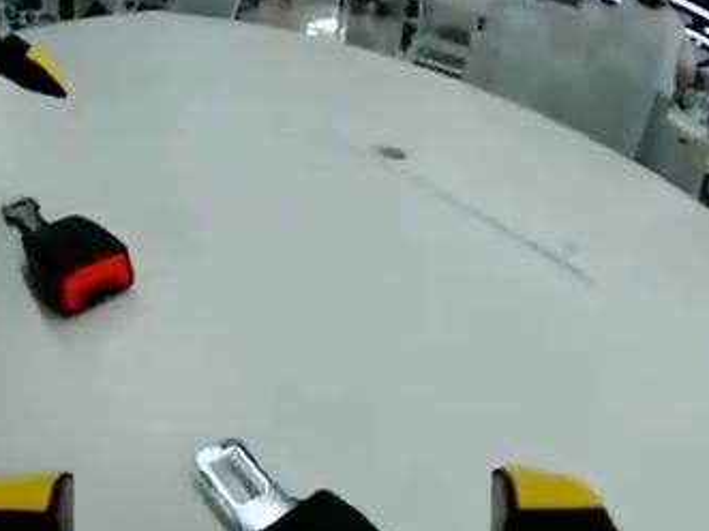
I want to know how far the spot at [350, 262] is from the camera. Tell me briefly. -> The spot at [350, 262] appears at a camera distance of 309 mm.
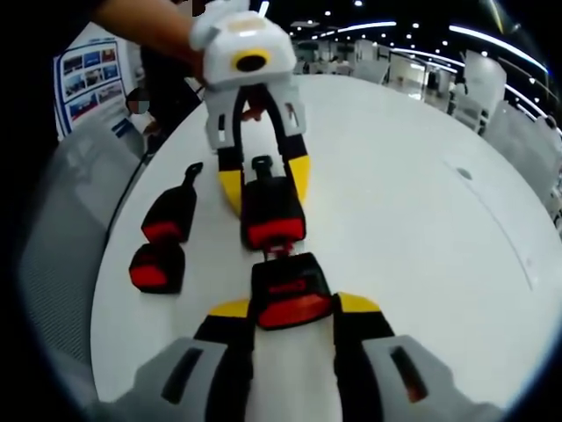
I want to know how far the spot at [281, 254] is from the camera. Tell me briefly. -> The spot at [281, 254] appears at a camera distance of 142 mm.
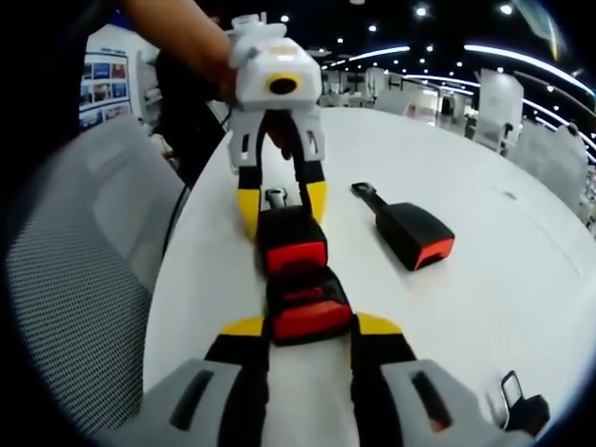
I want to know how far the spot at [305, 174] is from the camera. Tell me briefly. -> The spot at [305, 174] appears at a camera distance of 186 mm.
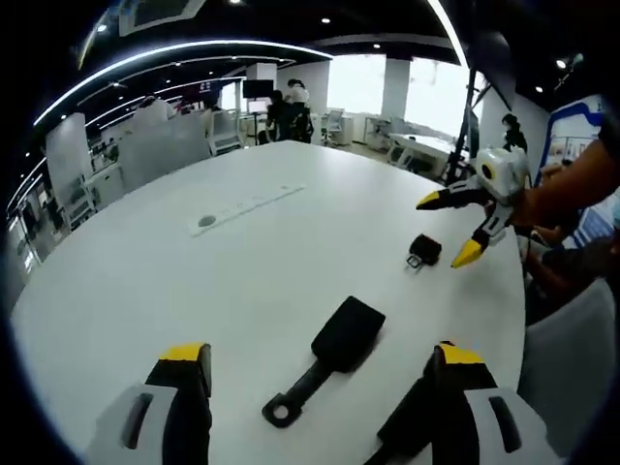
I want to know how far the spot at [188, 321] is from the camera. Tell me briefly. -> The spot at [188, 321] appears at a camera distance of 206 mm.
